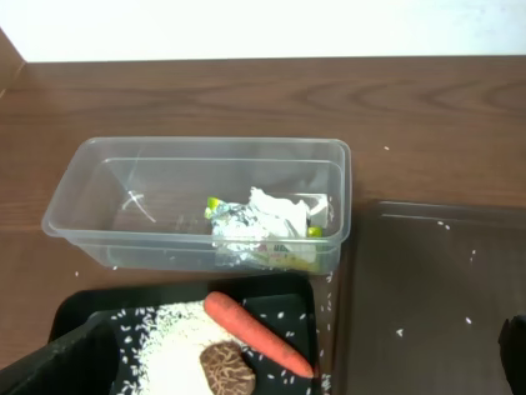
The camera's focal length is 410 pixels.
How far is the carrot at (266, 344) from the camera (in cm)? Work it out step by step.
Physical size ≈ 13.1 cm
Opposite edges: (207, 297), (307, 377)
Size in the image = √((307 - 207)² + (377 - 297)²) = 128 px
Depth = focal length · physical size / size in the image = 410 · 13.1 / 128 = 42.0 cm
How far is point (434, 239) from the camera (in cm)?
48.7
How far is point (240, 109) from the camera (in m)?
0.638
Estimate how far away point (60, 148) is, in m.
0.613
